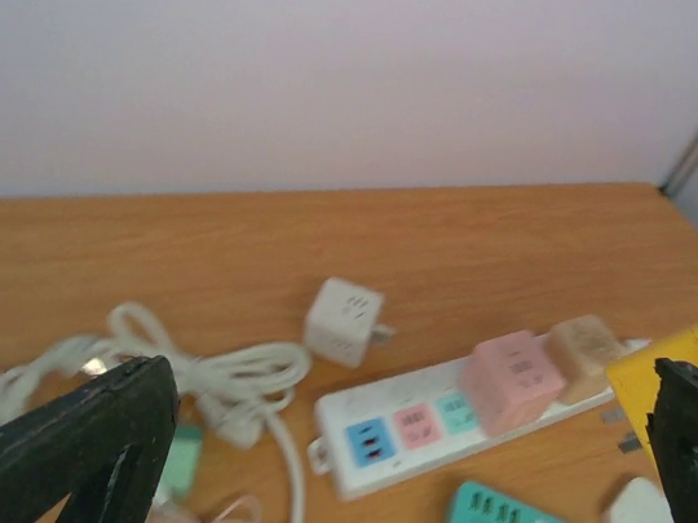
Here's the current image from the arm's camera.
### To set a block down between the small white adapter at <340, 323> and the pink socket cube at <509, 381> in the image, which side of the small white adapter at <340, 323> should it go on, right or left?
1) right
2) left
1

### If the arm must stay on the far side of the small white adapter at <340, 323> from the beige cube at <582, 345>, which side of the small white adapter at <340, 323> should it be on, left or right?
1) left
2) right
1

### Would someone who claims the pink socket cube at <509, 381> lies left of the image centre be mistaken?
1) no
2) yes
2

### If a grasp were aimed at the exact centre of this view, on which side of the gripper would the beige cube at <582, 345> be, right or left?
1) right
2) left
1

